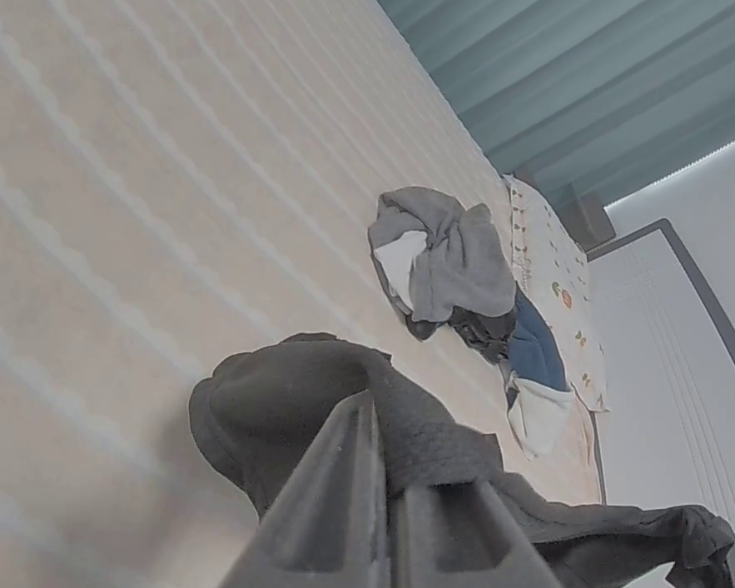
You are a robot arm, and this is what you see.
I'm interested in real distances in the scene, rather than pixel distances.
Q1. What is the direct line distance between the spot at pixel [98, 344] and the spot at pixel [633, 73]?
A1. 181.1cm

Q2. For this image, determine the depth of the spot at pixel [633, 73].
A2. 132.9cm

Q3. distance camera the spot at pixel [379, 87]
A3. 83.9cm

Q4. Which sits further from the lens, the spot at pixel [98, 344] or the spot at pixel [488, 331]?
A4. the spot at pixel [488, 331]

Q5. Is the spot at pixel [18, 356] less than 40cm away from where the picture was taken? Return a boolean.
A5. true

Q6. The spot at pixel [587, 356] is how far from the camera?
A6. 104.9cm

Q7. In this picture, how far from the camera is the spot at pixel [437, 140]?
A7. 102.1cm

